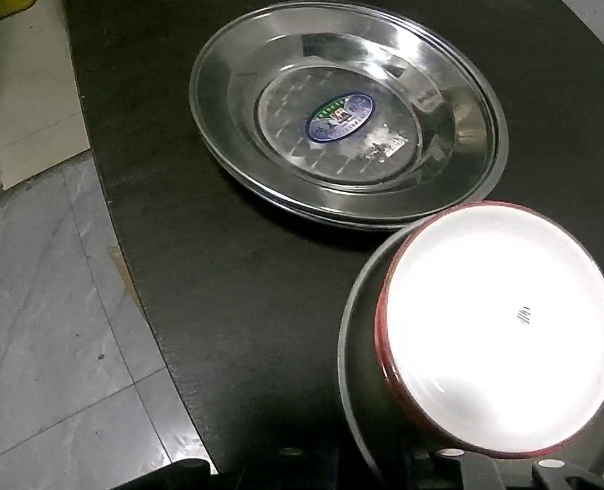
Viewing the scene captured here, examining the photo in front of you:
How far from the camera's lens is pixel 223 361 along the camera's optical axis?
0.188 m

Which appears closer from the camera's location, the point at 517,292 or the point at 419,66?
the point at 517,292

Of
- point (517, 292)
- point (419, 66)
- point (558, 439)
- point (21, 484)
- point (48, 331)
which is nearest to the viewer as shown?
point (558, 439)

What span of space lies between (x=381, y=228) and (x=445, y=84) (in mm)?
119

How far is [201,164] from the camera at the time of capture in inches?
9.08

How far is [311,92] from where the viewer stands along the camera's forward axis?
0.253 metres

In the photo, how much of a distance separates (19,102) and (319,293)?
1347mm

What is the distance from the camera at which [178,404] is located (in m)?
0.853

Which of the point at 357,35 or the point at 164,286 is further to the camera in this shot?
the point at 357,35

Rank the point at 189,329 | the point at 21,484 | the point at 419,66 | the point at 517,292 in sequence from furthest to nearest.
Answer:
1. the point at 21,484
2. the point at 419,66
3. the point at 189,329
4. the point at 517,292

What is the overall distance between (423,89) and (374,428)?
0.204 m

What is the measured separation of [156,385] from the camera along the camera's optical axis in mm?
866

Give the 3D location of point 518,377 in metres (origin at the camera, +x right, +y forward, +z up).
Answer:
(0.067, 0.127, -0.040)

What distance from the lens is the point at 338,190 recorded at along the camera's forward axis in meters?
0.220

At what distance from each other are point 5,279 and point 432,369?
108.5 centimetres

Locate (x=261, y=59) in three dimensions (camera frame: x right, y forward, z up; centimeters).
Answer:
(-2.5, 24.6, 10.5)

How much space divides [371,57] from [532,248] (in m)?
0.171

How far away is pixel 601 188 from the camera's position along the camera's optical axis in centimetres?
27.8

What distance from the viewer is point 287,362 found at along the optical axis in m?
0.192

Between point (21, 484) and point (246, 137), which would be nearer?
point (246, 137)

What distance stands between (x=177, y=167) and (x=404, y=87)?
139 mm

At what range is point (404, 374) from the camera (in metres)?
0.127

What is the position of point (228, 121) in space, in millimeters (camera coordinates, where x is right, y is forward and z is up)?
(-36, 218, 60)
